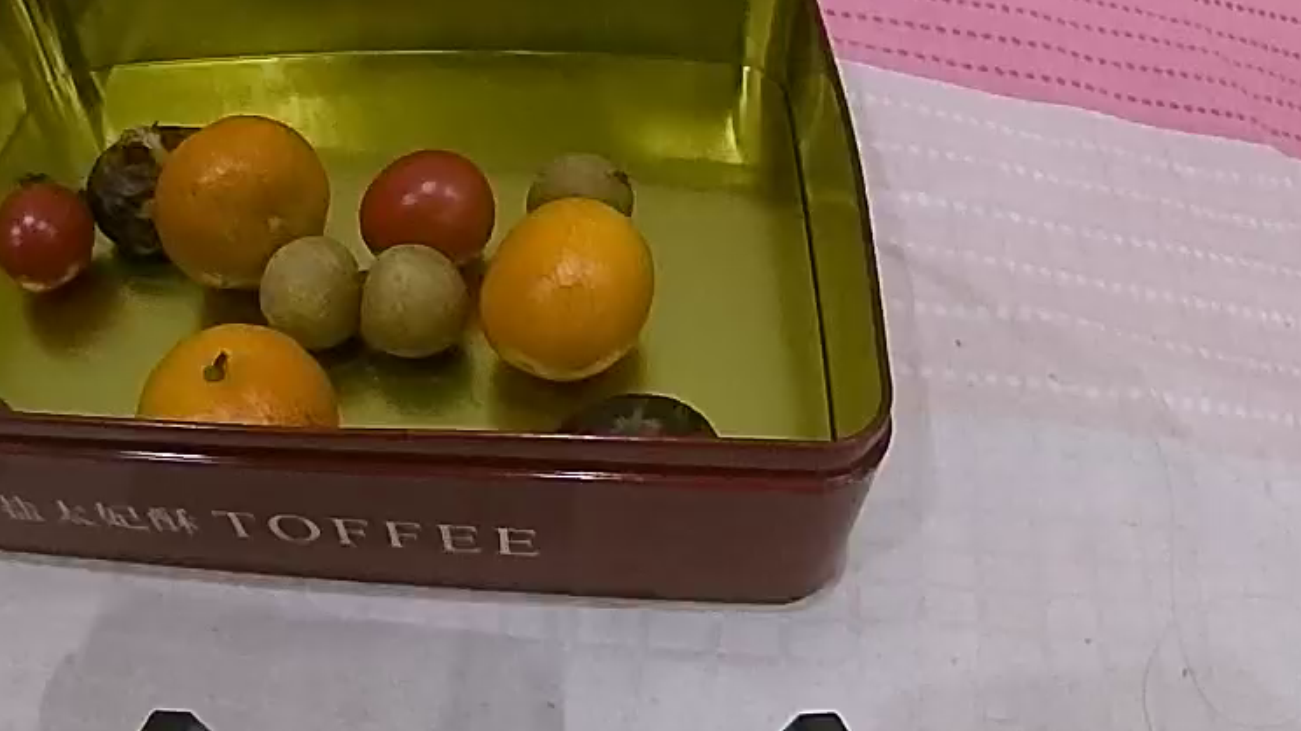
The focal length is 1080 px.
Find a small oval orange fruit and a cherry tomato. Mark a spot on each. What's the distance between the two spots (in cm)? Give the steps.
Small oval orange fruit: at (570, 282), depth ≈ 21.7 cm
Cherry tomato: at (434, 201), depth ≈ 23.8 cm
Offset in the image plane ≈ 3.6 cm
Depth offset = 23.8 − 21.7 = 2.1 cm
Total distance = √(offset in the image plane² + depth offset²) = √(3.6² + 2.1²) = 4.2 cm
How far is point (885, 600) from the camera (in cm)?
20.4
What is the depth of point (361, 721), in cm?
19.6
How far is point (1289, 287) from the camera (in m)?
0.24
